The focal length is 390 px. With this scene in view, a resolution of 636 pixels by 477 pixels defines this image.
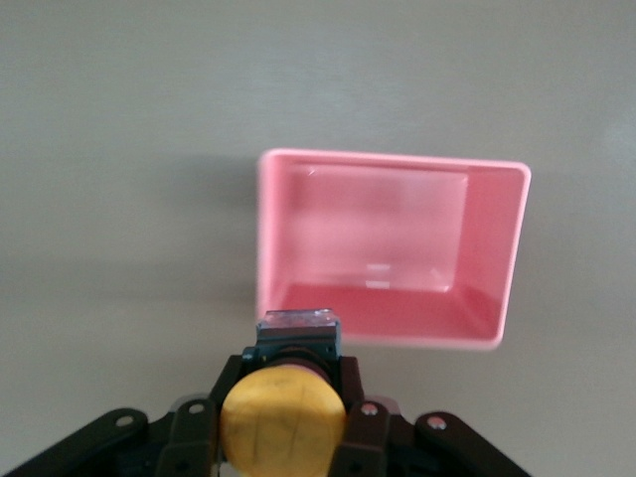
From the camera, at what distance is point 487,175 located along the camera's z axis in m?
0.245

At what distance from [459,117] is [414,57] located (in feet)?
0.168

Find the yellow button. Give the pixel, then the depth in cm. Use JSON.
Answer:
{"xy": [282, 417], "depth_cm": 11.1}

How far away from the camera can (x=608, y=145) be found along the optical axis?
26.9cm

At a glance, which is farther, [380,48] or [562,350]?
[562,350]

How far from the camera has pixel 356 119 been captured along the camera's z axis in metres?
0.266

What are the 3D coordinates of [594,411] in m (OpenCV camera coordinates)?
(0.229, 0.143, 0.318)

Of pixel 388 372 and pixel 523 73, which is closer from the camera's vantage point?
pixel 523 73

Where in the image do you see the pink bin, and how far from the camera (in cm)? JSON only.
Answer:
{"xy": [390, 249], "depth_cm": 28.7}

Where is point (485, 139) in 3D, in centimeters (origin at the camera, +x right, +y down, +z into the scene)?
(11.6, -7.0, 26.8)

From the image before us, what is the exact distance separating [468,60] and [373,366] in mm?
236

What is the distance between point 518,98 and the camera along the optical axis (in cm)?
26.2

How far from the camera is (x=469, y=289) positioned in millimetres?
271

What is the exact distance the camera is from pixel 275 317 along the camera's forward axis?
17.7 centimetres

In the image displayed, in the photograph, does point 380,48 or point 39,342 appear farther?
point 39,342

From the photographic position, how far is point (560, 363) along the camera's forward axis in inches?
12.13

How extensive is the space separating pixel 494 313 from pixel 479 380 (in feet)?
0.342

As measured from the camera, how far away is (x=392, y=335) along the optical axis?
23.9 cm

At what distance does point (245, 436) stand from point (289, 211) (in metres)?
0.185
